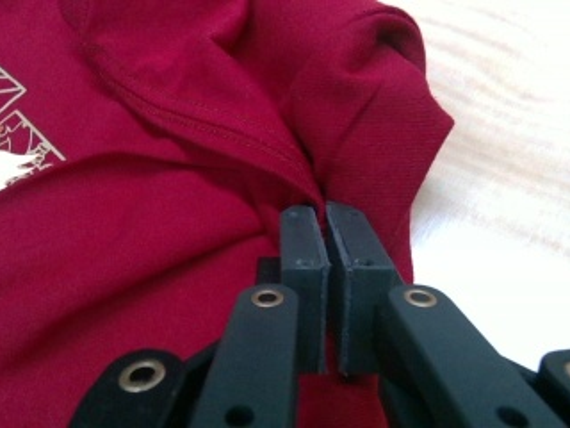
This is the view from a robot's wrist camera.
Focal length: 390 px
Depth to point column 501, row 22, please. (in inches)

It's about 6.0 inches away.

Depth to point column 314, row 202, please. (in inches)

It's about 4.4 inches away.

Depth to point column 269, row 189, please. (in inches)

It's about 4.9 inches away.

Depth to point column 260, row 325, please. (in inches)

It's about 2.5 inches away.

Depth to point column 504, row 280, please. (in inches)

It's about 4.3 inches away.

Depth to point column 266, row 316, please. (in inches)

It's about 2.6 inches away.

